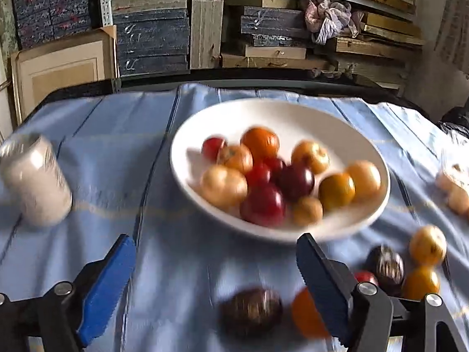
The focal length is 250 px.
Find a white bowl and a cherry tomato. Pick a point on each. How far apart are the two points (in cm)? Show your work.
White bowl: at (294, 122), depth ~ 36.8 cm
Cherry tomato: at (260, 174), depth ~ 24.9 cm
Gap in the image plane ~ 10.7 cm
Depth gap = 36.8 - 24.9 = 11.9 cm
Distance = sqrt(gap in the image plane**2 + depth gap**2) = sqrt(10.7**2 + 11.9**2) = 16.0 cm
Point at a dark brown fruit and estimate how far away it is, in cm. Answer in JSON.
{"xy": [253, 311], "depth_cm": 15.5}
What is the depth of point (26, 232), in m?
0.22
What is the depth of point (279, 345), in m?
0.15
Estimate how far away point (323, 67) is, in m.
1.31
